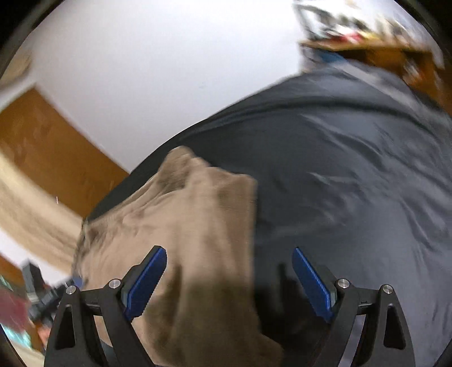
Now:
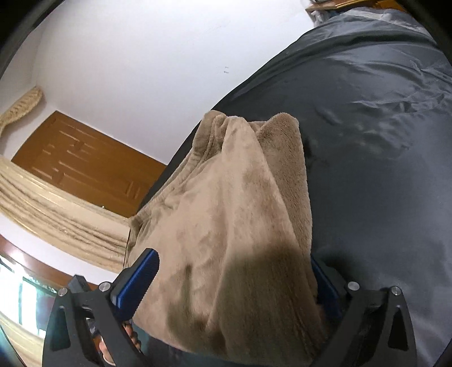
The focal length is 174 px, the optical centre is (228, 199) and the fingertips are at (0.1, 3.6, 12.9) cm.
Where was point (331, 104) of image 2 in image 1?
[288, 170]
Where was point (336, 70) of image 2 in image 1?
[304, 132]
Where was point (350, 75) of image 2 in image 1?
[315, 142]
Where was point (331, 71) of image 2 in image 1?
[299, 133]
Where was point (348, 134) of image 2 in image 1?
[294, 203]
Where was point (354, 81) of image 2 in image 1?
[316, 150]
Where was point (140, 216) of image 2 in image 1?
[96, 228]
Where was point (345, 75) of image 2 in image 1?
[311, 141]
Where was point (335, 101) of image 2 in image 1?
[292, 167]
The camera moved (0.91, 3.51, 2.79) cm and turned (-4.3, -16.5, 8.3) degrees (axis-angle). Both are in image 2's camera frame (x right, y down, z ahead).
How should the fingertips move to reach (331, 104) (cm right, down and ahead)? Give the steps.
Same point in image 1: (288, 170)
Lens distortion: too large to triangulate
Estimated depth ≈ 13.3 cm
Right of the camera ≈ 10.4 cm
Down from the camera ≈ -9.6 cm
Offset = (right, down, depth) - fingertips = (10.4, -9.6, 13.3) - (0.1, 3.6, 12.9) = (10.3, -13.2, 0.4) cm
Is that point where the fingertips would close? no
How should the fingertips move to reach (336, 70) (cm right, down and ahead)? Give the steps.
Same point in image 1: (304, 132)
Lens distortion: too large to triangulate
Estimated depth ≈ 13.5 cm
Right of the camera ≈ 13.0 cm
Down from the camera ≈ -15.8 cm
Offset = (right, down, depth) - fingertips = (13.0, -15.8, 13.5) - (0.1, 3.6, 12.9) = (12.9, -19.4, 0.6) cm
Is that point where the fingertips would close? no
